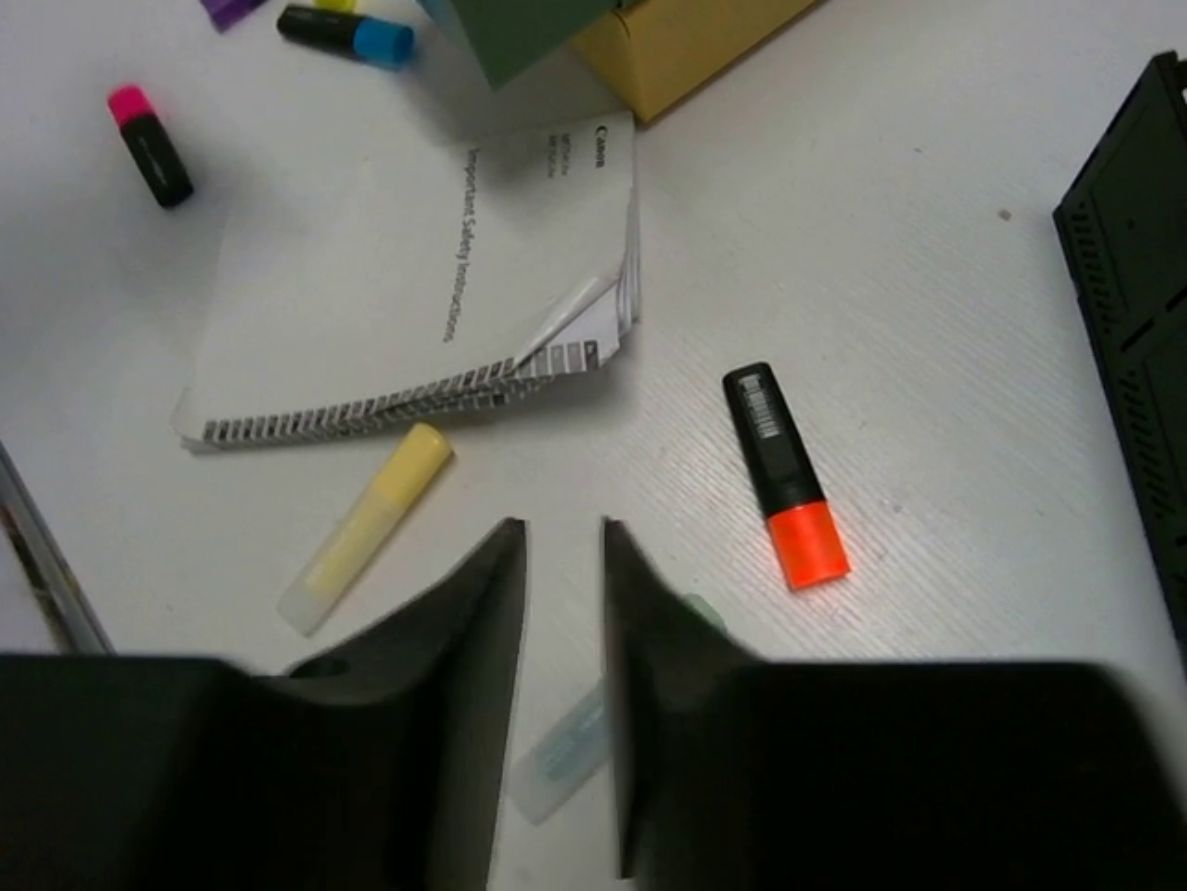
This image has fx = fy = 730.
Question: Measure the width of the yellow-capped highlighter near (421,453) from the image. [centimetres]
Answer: Close to 2.3 cm.

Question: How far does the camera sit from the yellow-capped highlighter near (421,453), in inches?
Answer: Around 14.2 in.

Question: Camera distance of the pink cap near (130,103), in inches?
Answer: About 19.1 in from the camera.

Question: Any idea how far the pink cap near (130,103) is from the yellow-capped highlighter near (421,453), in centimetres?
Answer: roughly 35.2 cm

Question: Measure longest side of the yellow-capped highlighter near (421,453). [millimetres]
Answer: Roughly 119 mm at its longest.

